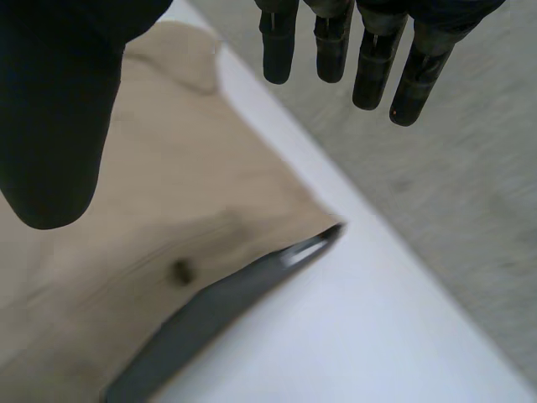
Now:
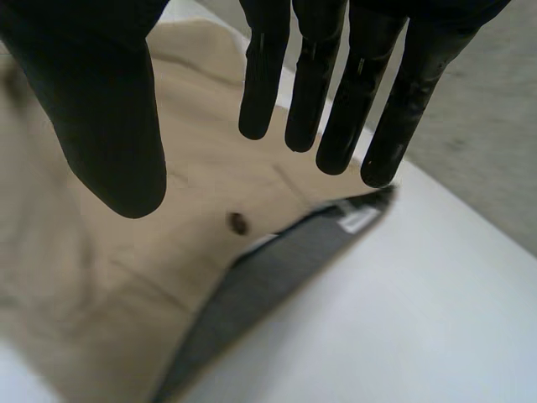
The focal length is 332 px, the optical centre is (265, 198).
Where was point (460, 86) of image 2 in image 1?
[413, 127]
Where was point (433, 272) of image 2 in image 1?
[342, 317]
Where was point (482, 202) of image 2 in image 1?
[420, 246]
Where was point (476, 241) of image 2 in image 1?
[403, 286]
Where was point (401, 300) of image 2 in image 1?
[293, 347]
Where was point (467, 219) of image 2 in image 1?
[401, 262]
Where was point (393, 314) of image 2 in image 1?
[278, 363]
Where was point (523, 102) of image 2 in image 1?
[468, 153]
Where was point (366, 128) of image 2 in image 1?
[319, 154]
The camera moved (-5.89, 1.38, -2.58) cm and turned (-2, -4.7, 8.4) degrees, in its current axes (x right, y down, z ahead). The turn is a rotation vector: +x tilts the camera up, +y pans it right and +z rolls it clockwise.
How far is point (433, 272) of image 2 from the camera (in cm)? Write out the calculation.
Same point in image 1: (342, 317)
Lens distortion: small
With the camera's turn undone = (342, 317) rotated by (2, 4.7, -8.4) degrees = (386, 292)
Parallax in x = 386 - 433 = -47 px
Pixels from centre = 386 - 265 = 121 px
Depth = (focal length * move right - pixels from centre * move ahead) / parallax = (332 * (-5.89) - 121 * (-2.58)) / (-47) = (-1955.48 - (-312.18)) / (-47) = -1643.3 / (-47) = 35.0 cm
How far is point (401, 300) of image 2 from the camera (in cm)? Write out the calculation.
Same point in image 1: (293, 347)
Lens distortion: small
With the camera's turn undone = (293, 347) rotated by (2, 4.7, -8.4) degrees = (341, 328)
Parallax in x = 341 - 401 = -60 px
Pixels from centre = 341 - 265 = 76 px
Depth = (focal length * move right - pixels from centre * move ahead) / parallax = (332 * (-5.89) - 76 * (-2.58)) / (-60) = (-1955.48 - (-196.08)) / (-60) = -1759.4 / (-60) = 29.3 cm
